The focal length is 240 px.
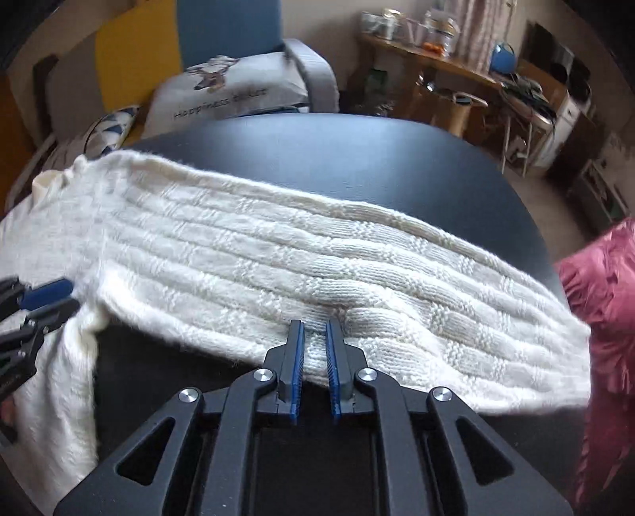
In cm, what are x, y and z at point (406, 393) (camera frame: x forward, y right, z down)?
(7.1, 3.2, 4.4)

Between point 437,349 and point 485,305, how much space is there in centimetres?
4.3

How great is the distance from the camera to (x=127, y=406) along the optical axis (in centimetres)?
9.2

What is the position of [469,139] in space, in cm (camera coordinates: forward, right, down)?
(87.9, 74.9, -60.1)

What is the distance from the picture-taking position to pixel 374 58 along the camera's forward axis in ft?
2.715

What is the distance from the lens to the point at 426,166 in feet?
0.597

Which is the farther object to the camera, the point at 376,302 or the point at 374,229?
the point at 374,229

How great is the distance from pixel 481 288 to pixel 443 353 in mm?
50

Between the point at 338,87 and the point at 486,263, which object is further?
the point at 338,87

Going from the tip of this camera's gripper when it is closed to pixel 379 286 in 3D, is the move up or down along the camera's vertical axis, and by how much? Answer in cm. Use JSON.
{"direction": "up", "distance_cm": 2.5}

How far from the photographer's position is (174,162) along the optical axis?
0.188 meters

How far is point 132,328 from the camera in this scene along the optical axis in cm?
11.8

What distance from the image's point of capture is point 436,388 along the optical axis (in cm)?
6.6

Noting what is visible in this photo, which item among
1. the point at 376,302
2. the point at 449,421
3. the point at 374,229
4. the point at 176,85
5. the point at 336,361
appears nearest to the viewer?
the point at 449,421

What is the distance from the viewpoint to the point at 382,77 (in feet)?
2.936

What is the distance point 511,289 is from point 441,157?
13.7 cm

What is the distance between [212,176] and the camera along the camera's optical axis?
6.56 inches

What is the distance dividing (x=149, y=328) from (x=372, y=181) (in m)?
0.176

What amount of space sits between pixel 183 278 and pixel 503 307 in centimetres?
19.5

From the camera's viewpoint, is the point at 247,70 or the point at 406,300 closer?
the point at 406,300

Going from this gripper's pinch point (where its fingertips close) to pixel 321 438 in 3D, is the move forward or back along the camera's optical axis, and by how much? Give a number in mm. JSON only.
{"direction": "back", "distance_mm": 37}

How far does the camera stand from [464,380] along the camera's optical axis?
97 millimetres

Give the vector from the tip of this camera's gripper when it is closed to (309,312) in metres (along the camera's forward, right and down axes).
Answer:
(-0.010, -0.003, -0.013)

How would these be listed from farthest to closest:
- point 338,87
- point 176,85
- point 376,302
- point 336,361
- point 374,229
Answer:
point 338,87 → point 176,85 → point 374,229 → point 376,302 → point 336,361

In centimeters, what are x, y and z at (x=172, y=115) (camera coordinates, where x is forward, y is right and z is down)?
(53.5, -41.7, -44.1)

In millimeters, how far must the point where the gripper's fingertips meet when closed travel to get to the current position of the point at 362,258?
47

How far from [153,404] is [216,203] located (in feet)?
0.442
